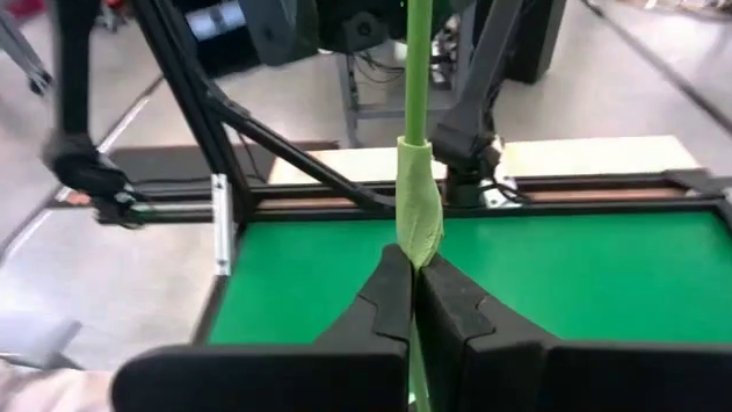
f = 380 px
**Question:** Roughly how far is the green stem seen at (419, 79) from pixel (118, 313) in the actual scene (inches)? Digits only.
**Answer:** 68.2

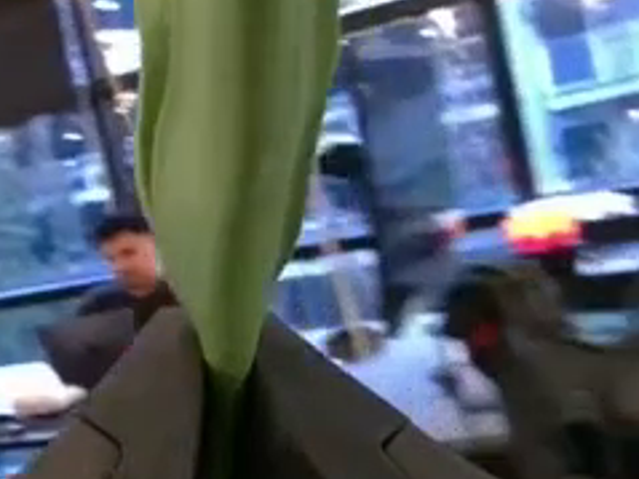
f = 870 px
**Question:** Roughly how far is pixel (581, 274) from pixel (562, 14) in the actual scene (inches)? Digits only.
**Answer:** 50.7

